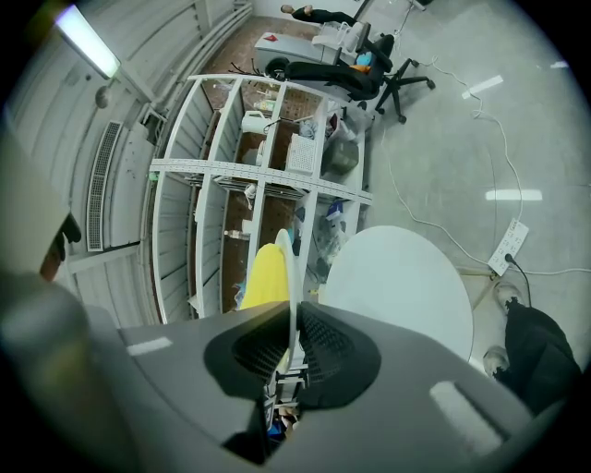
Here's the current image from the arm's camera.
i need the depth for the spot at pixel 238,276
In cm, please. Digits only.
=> 165.5
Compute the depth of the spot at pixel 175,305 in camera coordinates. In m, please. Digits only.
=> 1.150
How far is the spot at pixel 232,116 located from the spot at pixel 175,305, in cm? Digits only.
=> 205.3
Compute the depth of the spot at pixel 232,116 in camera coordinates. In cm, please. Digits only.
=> 104.8
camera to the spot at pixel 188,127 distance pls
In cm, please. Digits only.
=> 94.5
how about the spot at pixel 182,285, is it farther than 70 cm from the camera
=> yes
